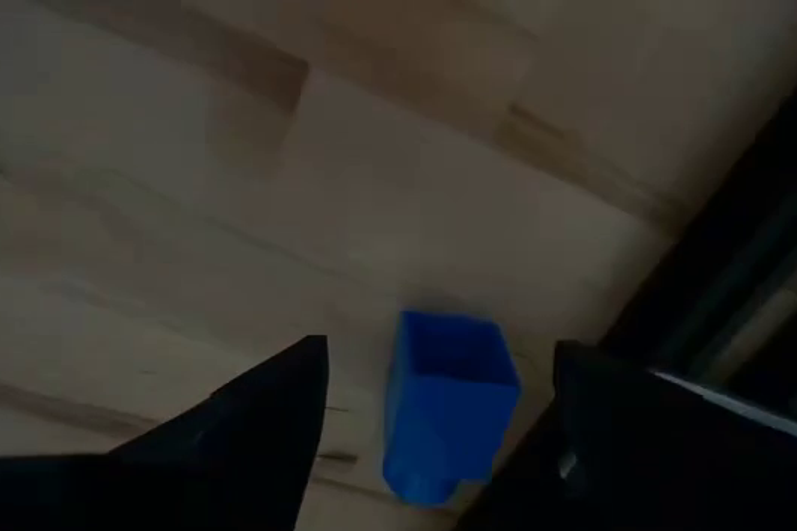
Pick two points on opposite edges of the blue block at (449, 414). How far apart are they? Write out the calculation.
Physical size ≈ 6.1 cm
Endpoints: (441, 503), (460, 315)
Apparent size = √((460 − 441)² + (503 − 315)²) = 189 px
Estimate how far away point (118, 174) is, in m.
0.134
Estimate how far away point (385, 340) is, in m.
0.163
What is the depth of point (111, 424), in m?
0.176
